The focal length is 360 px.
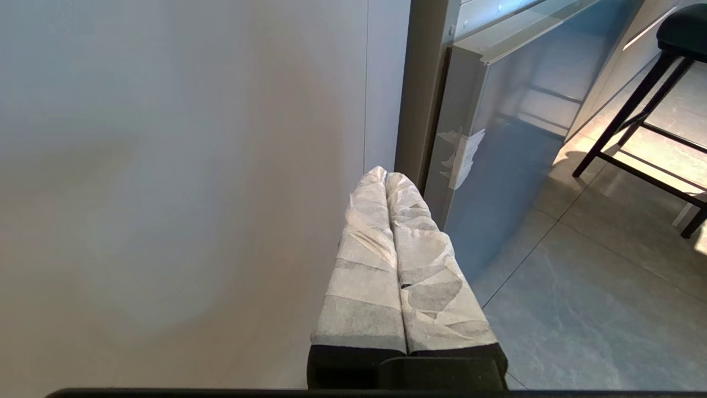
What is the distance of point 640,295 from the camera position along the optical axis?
106.1 cm

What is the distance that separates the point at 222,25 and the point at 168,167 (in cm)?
11.0

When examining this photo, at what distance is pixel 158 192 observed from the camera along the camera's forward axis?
0.900 feet

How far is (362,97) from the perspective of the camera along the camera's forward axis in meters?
0.396

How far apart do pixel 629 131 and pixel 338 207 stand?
63.66 inches

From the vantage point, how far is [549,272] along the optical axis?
111.5cm

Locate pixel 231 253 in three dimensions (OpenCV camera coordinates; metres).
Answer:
(-0.124, 0.049, 0.371)

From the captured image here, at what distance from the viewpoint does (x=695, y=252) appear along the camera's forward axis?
116.2 centimetres

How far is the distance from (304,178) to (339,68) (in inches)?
4.74

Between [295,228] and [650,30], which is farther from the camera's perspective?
[650,30]

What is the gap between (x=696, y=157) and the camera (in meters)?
1.486

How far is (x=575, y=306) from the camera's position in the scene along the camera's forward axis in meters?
1.036

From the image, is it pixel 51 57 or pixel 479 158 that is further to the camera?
pixel 479 158

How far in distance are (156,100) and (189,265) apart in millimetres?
160

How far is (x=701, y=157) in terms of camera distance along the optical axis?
1.485 m

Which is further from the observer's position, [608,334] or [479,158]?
[608,334]

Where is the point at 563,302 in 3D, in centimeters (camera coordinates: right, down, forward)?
(61.7, 28.4, 104.5)

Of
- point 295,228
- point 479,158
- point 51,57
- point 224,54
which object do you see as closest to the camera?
point 51,57

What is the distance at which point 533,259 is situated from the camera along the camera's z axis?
3.762 ft

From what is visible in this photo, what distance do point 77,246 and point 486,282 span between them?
105.3 centimetres

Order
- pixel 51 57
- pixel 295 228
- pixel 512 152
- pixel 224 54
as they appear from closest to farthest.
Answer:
1. pixel 51 57
2. pixel 224 54
3. pixel 295 228
4. pixel 512 152

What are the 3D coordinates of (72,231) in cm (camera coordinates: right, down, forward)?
(-18.8, 1.7, 24.1)

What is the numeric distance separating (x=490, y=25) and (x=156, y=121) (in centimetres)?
42.5
